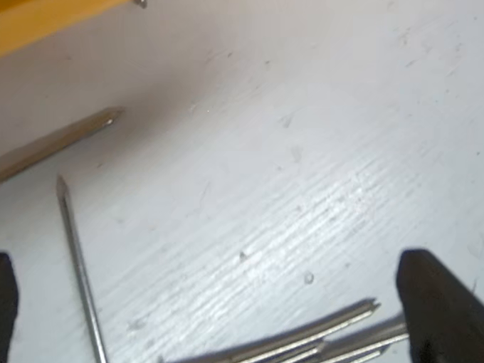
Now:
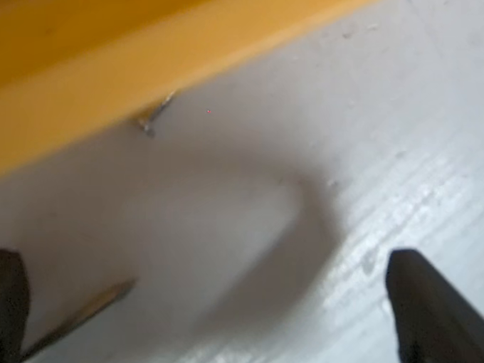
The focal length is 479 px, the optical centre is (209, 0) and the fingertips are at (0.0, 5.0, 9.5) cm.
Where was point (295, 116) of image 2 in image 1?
[243, 10]
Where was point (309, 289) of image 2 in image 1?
[243, 131]
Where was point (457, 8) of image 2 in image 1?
out of view
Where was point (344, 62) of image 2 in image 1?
out of view
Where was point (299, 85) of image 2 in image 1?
out of view
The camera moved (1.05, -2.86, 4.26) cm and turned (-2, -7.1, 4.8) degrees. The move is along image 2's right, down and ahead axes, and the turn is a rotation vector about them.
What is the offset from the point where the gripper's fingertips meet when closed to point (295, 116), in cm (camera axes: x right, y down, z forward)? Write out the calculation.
Match in image 1: (243, 10)
Lens distortion: small
Without the rotation = (243, 10) rotated by (2, 7.1, -4.8) degrees = (303, -12)
Disparity in y = -12 − 116 = -128 px
Pixels from centre = -12 − 0 = -12 px
Depth = (focal length × move down − pixels from centre × move ahead) ÷ disparity = (479 × (-2.86) − (-12) × 4.26) ÷ (-128) = (-1369.94 − (-51.12)) ÷ (-128) = -1318.82 ÷ (-128) = 10.3 cm
Right of the camera = (x − centre x) × depth ÷ focal length = (295 − 209) × 10.3 ÷ 479 = 1.8 cm
Down from the camera = (y − centre y) × depth ÷ focal length = (116 − 0) × 10.3 ÷ 479 = 2.5 cm
From the fingertips = (right, down, depth) − fingertips = (1.8, 2.5, 10.3) − (0.0, 5.0, 9.5) = (1.8, -2.5, 0.8) cm
Would closing now pinch that exact spot? no
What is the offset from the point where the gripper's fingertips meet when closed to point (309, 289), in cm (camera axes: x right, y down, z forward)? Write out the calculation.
Match in image 1: (243, 131)
Lens distortion: small
Without the rotation = (243, 131) rotated by (2, 7.1, -4.8) degrees = (313, 110)
Disparity in y = 110 − 289 = -179 px
Pixels from centre = 110 − 0 = 110 px
Depth = (focal length × move down − pixels from centre × move ahead) ÷ disparity = (479 × (-2.86) − 110 × 4.26) ÷ (-179) = (-1369.94 − 468.6) ÷ (-179) = -1838.54 ÷ (-179) = 10.3 cm
Right of the camera ≈ 2.2 cm
Down from the camera ≈ 5.8 cm
From the fingertips = (right, down, depth) − fingertips = (2.2, 5.8, 10.3) − (0.0, 5.0, 9.5) = (2.2, 0.8, 0.8) cm
Would closing now pinch that exact spot? maybe
